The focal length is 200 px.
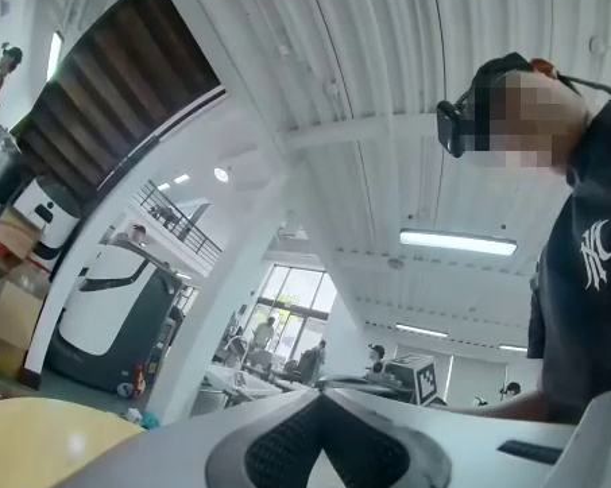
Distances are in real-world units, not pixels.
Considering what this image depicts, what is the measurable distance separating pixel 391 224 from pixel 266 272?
5.665 metres

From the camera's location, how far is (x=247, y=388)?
136.1 cm

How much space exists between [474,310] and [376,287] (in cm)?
197.3

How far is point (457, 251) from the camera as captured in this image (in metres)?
2.177

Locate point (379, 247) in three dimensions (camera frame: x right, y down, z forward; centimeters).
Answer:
(103.8, 2.8, 276.7)

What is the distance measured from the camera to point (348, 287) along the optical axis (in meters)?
3.964

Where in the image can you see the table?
[20,456]

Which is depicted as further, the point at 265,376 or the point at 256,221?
the point at 265,376

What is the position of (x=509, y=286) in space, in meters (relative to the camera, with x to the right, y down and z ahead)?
(2.908, 0.478, 2.084)

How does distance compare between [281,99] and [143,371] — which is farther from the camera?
[281,99]

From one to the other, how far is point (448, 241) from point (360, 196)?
3.409 ft

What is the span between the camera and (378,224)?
244.1cm

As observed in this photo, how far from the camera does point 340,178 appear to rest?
2.160 m

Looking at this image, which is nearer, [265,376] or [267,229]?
[267,229]

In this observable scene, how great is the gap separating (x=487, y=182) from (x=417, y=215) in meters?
0.793

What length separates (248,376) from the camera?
1.696 meters

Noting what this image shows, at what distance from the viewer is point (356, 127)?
4.929 feet

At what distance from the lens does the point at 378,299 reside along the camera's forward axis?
13.678 feet
